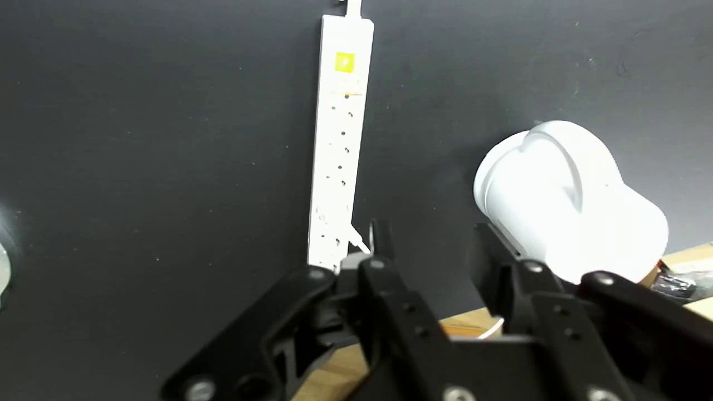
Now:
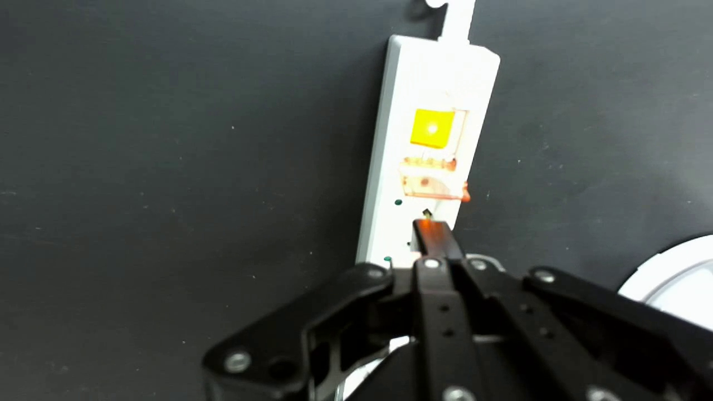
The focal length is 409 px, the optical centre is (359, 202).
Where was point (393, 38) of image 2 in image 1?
[324, 16]
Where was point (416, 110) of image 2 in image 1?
[336, 53]
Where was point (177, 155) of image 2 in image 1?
[209, 86]
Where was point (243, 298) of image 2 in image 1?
[248, 179]
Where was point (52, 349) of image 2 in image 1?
[131, 217]
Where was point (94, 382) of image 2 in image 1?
[155, 243]
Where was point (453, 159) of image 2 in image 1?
[357, 80]
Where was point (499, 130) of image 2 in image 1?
[388, 67]
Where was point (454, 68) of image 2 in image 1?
[351, 29]
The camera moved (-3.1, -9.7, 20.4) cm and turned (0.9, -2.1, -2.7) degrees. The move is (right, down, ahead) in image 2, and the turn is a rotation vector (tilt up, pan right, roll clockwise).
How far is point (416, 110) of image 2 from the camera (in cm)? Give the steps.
Same point in image 1: (336, 53)
Lens distortion: small
Without the rotation = (336, 53) rotated by (-0.9, 2.1, 2.7) degrees = (358, 60)
Shift in x = 358 - 416 = -58 px
Pixels from centre = 358 - 359 = -1 px
Depth = (focal length · move right - pixels from centre · move ahead) / shift = (409 · (-3.1) - (-1) · 20.4) / (-58) = (-1267.9 - (-20.4)) / (-58) = -1247.5 / (-58) = 21.5 cm
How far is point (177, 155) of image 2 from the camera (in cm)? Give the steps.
Same point in image 1: (209, 86)
Lens distortion: small
Without the rotation = (209, 86) rotated by (-0.9, 2.1, 2.7) degrees = (232, 88)
Shift in y = 88 - 155 = -67 px
Pixels from centre = 88 - 202 = -114 px
Depth = (focal length · move down - pixels from centre · move ahead) / shift = (409 · (-9.7) - (-114) · 20.4) / (-67) = (-3967.3 - (-2325.6)) / (-67) = -1641.7 / (-67) = 24.5 cm
